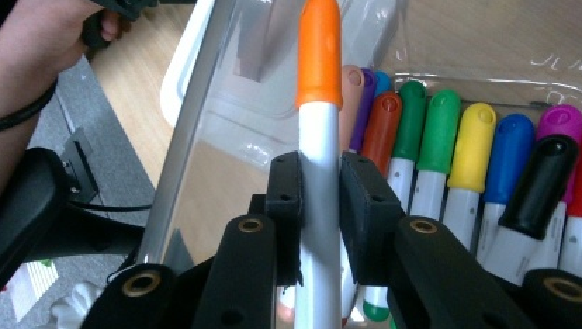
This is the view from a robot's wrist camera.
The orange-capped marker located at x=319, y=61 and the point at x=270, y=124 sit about twelve centimetres from each other.
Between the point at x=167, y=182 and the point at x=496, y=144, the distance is sixteen centimetres.
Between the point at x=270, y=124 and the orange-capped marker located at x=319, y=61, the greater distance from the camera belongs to the point at x=270, y=124.
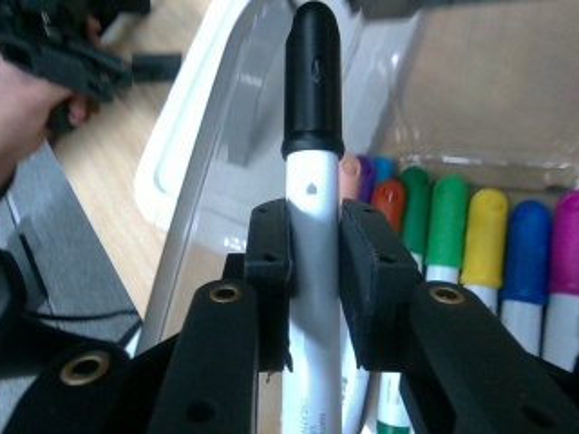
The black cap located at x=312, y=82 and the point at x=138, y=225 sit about twenty-four centimetres from each other.
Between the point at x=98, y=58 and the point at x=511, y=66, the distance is twenty-seven centimetres.
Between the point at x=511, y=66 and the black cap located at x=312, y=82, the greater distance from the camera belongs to the point at x=511, y=66.
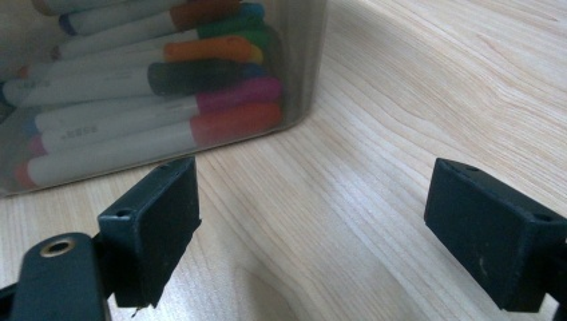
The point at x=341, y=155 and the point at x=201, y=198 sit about eight centimetres from each other.
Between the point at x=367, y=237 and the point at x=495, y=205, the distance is seven centimetres.
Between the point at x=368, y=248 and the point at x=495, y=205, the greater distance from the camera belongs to the point at x=368, y=248.
